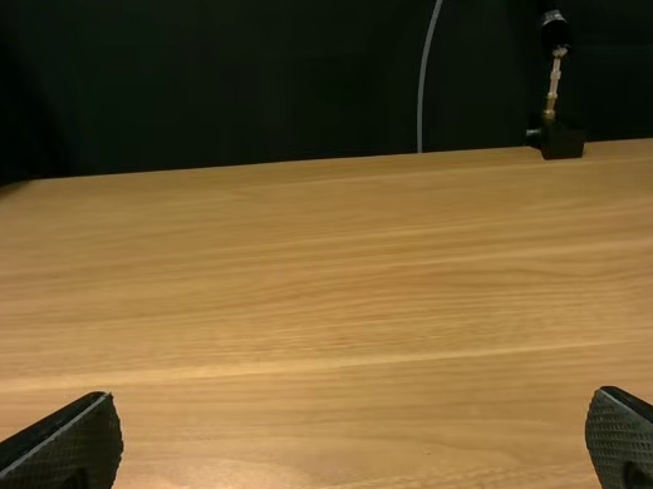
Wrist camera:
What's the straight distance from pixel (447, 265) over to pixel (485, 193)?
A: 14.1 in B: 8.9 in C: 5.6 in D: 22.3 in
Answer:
C: 5.6 in
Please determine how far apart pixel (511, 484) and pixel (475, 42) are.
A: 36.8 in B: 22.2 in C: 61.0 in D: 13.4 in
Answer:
B: 22.2 in
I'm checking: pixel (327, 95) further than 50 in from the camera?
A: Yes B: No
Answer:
B: No
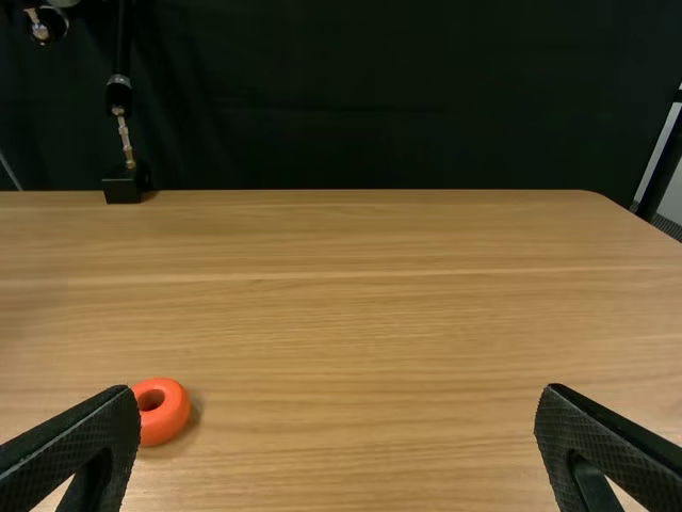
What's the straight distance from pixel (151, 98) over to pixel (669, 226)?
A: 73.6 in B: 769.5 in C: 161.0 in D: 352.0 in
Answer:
A: 73.6 in
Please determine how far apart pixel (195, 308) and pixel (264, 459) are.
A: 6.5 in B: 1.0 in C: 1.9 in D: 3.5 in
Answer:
A: 6.5 in
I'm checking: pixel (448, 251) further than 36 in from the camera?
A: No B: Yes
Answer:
A: No
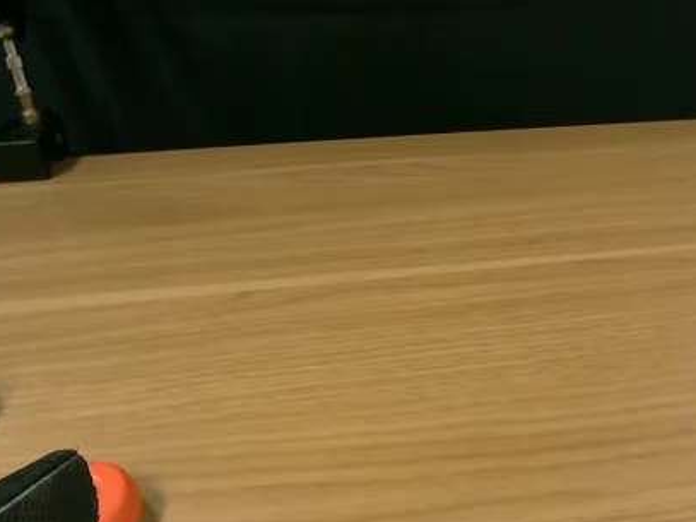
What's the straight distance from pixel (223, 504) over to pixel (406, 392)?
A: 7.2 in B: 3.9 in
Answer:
B: 3.9 in
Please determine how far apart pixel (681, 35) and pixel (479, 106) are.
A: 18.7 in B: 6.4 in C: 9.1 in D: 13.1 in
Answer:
C: 9.1 in
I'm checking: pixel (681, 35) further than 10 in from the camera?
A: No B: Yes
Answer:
B: Yes
